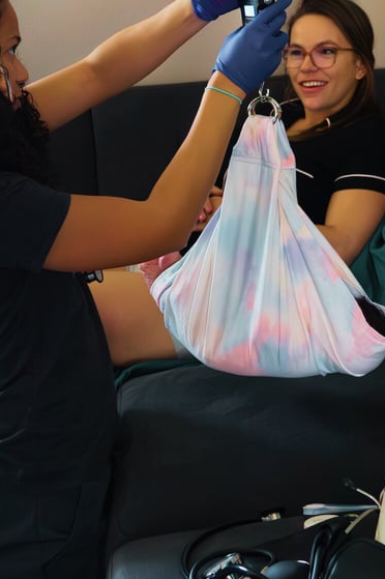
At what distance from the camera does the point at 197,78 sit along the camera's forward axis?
2.51 metres

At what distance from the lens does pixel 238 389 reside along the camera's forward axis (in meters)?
1.79

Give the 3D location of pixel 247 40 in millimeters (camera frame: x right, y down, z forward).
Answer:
(84, -379, 1412)

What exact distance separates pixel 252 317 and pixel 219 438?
23 centimetres

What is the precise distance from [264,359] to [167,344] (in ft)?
1.44

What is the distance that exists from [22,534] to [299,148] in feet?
3.55

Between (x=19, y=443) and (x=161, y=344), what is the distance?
0.59m

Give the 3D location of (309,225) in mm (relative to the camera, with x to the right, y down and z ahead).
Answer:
(191, -104, 1518)

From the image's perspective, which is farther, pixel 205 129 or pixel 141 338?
pixel 141 338

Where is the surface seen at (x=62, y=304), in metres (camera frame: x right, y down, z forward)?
(-0.19, 0.02, 1.43)

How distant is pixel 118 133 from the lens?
7.62 ft

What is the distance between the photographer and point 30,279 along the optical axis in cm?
136

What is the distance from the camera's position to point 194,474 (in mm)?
1556

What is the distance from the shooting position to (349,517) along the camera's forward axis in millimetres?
1351

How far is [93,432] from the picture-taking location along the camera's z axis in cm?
151

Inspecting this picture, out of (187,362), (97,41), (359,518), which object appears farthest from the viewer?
(97,41)

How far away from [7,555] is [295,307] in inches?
23.0

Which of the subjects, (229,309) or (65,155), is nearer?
(229,309)

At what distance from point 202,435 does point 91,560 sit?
0.28 meters

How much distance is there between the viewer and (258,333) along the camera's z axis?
1.55 meters

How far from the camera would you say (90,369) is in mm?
1487

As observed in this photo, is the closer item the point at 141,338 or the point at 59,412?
the point at 59,412

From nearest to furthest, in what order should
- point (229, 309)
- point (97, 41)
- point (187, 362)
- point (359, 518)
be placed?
point (359, 518) → point (229, 309) → point (187, 362) → point (97, 41)
